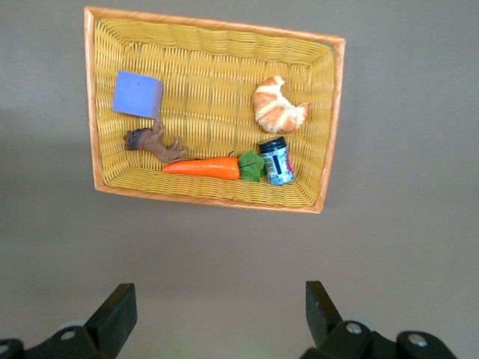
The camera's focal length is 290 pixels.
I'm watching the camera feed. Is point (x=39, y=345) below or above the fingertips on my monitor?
Point (x=39, y=345) appears below the fingertips in the frame.

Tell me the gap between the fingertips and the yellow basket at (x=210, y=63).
Estimated at 16.6 inches.

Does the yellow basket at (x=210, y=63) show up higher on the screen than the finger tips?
Yes.

